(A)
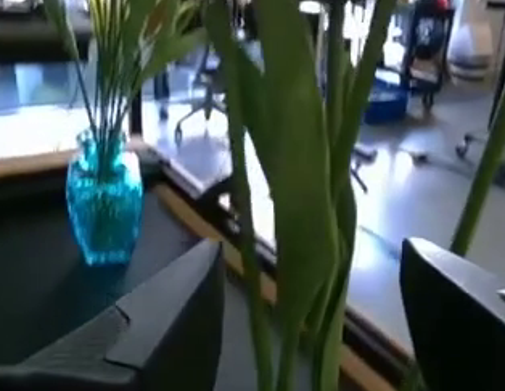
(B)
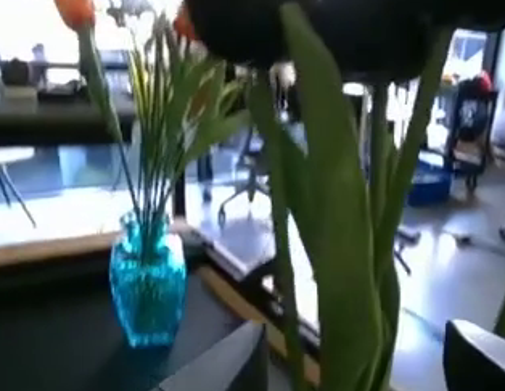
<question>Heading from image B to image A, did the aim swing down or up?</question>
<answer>Down.</answer>
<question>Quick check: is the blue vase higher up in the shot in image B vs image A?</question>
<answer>No.</answer>
